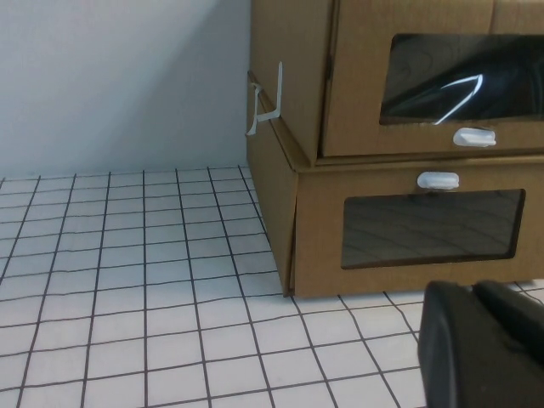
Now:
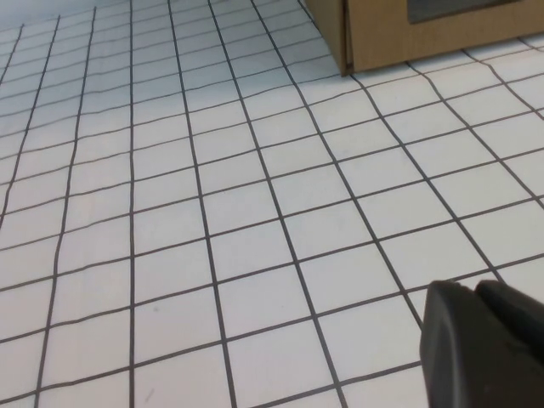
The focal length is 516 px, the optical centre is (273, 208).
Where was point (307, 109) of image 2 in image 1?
[251, 326]
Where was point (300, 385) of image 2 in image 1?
out of view
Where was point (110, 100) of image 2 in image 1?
[76, 283]
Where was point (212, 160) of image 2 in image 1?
[162, 367]
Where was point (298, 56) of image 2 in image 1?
[250, 267]
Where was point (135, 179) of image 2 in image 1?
[88, 378]
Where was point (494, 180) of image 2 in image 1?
out of view
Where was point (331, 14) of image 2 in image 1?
[281, 246]
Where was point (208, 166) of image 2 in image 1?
[157, 373]
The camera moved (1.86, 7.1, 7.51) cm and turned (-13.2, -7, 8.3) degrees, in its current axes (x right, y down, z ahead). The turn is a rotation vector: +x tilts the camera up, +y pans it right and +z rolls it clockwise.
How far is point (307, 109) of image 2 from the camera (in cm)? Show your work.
In image 1: (251, 326)
Lens distortion: small
With the camera's turn undone = (251, 326) rotated by (13.2, 7, -8.3) degrees = (322, 203)
Disparity in y = 203 - 109 = 94 px
Pixels from centre = 203 - 208 = -5 px
Depth = (focal length * move down - pixels from centre * move ahead) / disparity = (516 * 7.1 - (-5) * 7.51) / 94 = (3663.6 - (-37.55)) / 94 = 3701.15 / 94 = 39.4 cm
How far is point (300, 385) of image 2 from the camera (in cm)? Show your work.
In image 1: out of view, so can't triangulate
Depth ~ 23.4 cm
